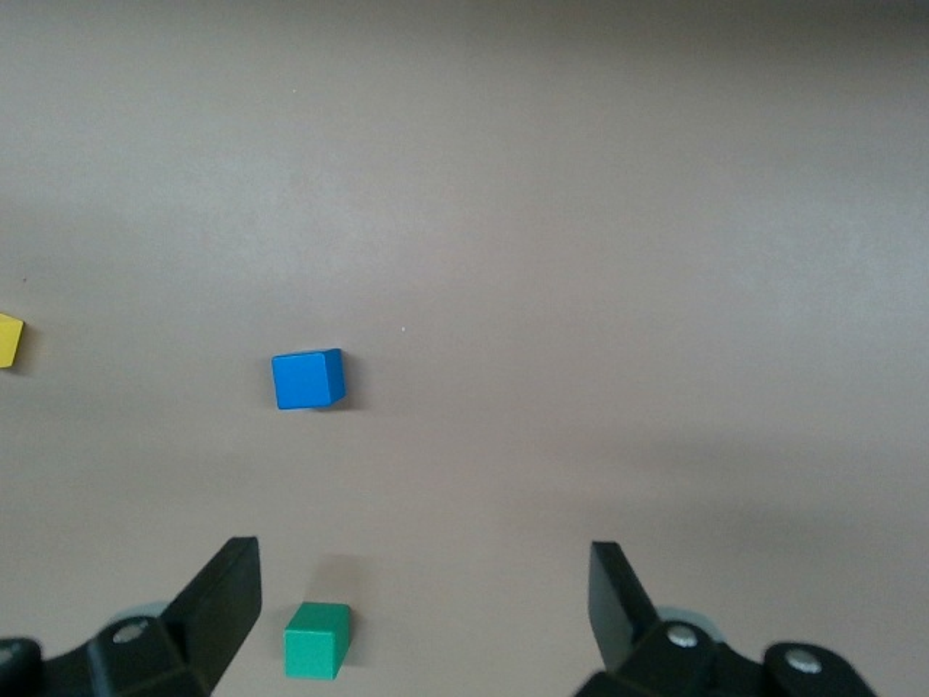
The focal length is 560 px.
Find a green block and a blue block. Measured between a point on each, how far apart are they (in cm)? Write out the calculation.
Green block: pixel (317, 641), depth ≈ 52.6 cm
Blue block: pixel (308, 379), depth ≈ 50.1 cm
Gap in the image plane ≈ 24.8 cm
Depth gap = 52.6 − 50.1 = 2.5 cm
Straight-line distance = √(gap in the image plane² + depth gap²) = √(24.8² + 2.5²) = 24.9 cm
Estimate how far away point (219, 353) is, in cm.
55.6
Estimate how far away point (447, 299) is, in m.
0.539
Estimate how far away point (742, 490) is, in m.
0.537
